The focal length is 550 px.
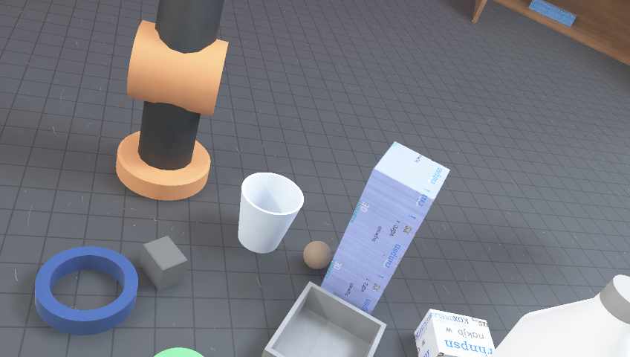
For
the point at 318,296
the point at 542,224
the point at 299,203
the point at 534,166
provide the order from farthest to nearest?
the point at 534,166 → the point at 542,224 → the point at 299,203 → the point at 318,296

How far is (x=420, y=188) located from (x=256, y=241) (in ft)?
0.779

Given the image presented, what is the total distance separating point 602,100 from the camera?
1603 millimetres

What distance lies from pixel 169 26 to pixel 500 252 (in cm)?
60.7

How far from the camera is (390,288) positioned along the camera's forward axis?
29.74 inches

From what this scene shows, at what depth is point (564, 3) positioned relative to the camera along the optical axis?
7.101ft

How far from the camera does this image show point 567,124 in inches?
54.71

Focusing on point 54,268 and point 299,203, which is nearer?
point 54,268

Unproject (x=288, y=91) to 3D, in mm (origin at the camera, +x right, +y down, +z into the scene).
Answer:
(-53, -172, 1101)

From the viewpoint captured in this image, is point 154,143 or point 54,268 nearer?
point 54,268

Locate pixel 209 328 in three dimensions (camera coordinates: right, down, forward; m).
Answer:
(-0.119, 0.169, 0.623)

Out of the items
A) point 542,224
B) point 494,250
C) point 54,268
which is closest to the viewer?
point 54,268

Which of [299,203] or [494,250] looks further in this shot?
[494,250]

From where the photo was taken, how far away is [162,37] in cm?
65.7

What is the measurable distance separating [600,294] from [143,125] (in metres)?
0.573

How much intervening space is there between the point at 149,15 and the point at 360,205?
0.787 m

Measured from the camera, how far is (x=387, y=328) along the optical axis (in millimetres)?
699

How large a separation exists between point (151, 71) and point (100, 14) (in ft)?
1.857

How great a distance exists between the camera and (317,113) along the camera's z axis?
106.8 cm

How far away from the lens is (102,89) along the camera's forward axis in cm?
92.2

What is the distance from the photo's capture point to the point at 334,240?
2.620 feet

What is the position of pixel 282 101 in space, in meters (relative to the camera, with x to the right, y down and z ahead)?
(-0.062, -0.148, 1.065)

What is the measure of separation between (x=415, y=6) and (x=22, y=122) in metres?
1.326
